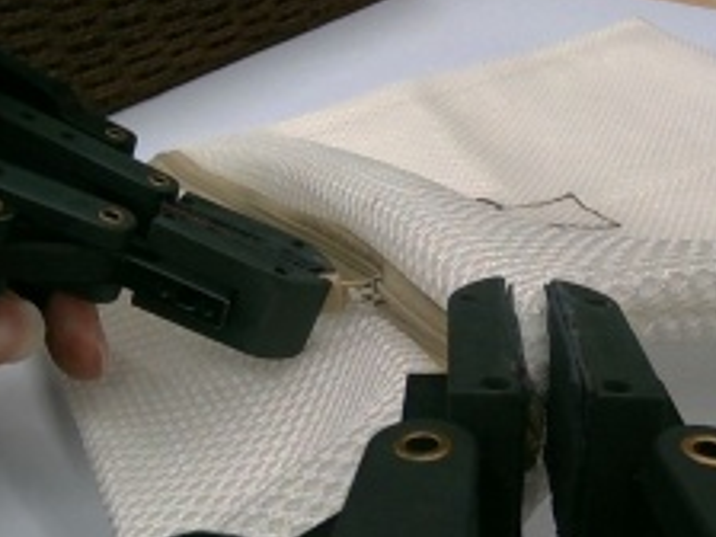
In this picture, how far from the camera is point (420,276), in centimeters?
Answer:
Roughly 16.8 cm from the viewpoint.
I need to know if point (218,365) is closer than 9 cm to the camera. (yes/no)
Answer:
No
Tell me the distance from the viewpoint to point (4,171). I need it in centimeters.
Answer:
Depth: 16.2 cm.
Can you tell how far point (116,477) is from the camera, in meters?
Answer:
I'd say 0.188 m.
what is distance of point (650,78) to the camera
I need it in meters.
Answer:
Roughly 0.372 m.
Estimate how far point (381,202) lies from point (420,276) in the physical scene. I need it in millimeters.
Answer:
approx 30 mm
